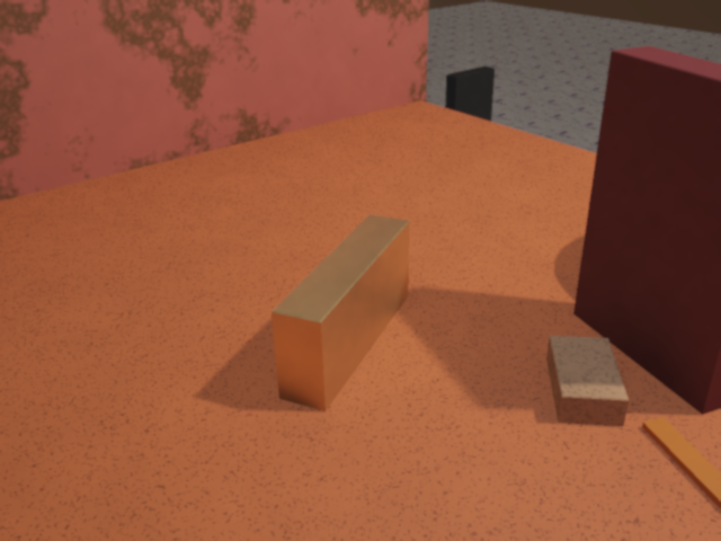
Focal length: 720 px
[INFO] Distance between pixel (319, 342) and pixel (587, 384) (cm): 17.6
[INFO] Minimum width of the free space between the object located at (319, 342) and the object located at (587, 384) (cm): 12.5
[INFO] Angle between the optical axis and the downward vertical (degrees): 62
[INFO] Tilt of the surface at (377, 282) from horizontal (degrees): 90
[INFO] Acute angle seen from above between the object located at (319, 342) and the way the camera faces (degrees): 24
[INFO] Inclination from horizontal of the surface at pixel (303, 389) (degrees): 90
